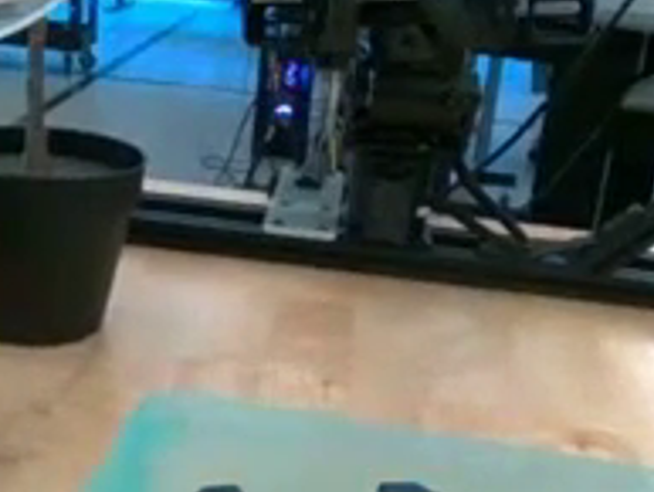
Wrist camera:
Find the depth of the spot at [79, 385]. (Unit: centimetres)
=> Around 54.0 centimetres.
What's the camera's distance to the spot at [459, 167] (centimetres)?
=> Around 77.5 centimetres.
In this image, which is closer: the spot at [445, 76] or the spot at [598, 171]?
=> The spot at [445, 76].
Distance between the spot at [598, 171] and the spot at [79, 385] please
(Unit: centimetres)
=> Around 85.4 centimetres.
